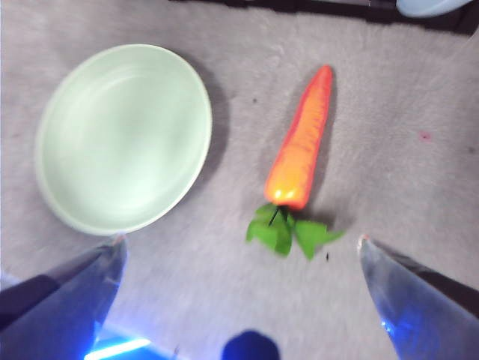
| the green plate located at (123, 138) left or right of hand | left |
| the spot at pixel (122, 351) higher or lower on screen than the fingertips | lower |
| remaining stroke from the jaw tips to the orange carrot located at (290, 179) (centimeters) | 14.5 |
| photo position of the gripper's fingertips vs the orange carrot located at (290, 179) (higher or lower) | lower |
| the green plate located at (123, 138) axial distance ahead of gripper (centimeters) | 24.2 |
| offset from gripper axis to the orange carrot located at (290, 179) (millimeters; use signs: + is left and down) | [-37, 29] |
